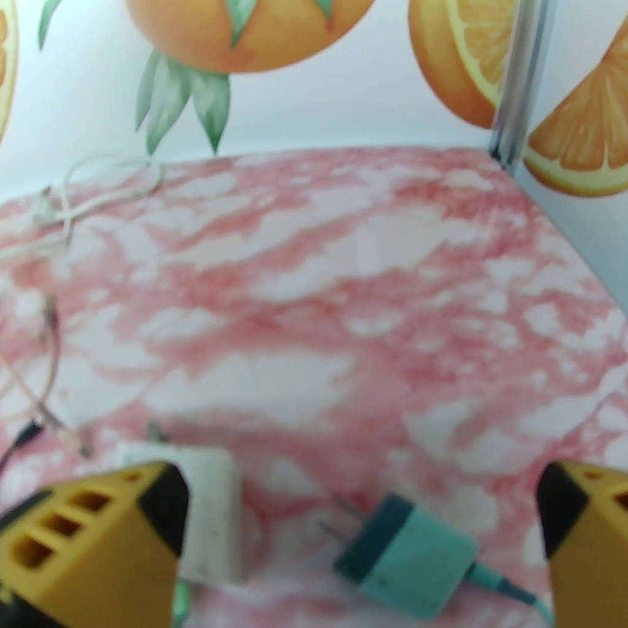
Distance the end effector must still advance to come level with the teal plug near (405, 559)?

1.0 cm.

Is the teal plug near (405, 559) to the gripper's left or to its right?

Right.

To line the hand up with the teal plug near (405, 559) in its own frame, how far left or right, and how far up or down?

1.3 cm right, then 5.7 cm down.

